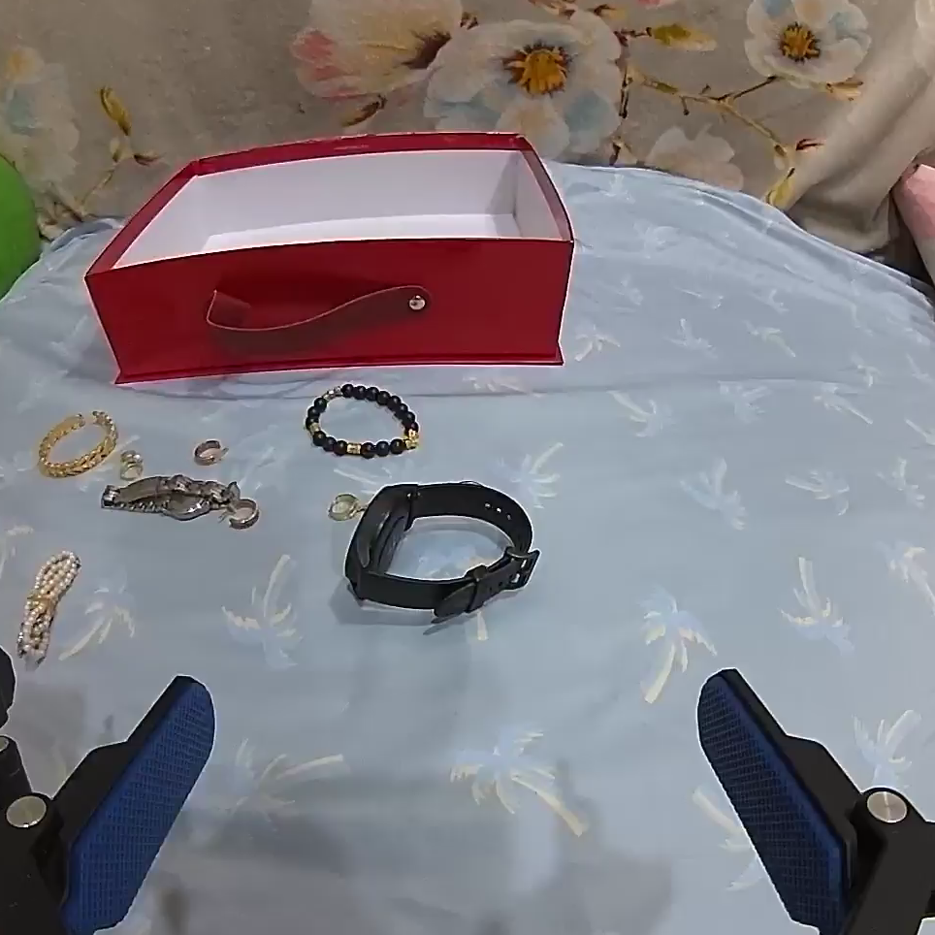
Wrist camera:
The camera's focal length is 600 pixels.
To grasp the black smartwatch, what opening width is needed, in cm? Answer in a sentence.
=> A grasp on the black smartwatch requires a jaw opening of about 8.3 cm.
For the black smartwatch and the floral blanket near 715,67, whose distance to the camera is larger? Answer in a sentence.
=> Of the pair the black smartwatch and the floral blanket near 715,67, the one farther out is the floral blanket.
